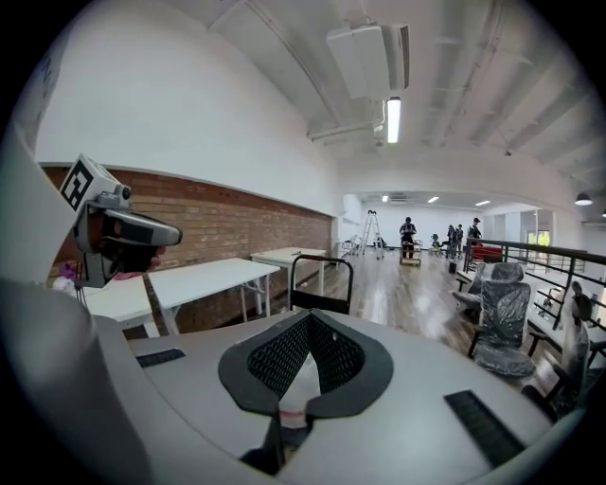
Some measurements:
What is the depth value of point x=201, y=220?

about 1.017 meters

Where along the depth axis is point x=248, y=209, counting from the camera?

about 1.469 meters

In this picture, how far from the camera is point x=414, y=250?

about 4.027 meters

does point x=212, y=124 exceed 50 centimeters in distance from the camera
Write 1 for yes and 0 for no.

1

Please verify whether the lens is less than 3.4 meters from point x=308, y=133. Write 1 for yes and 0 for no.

1

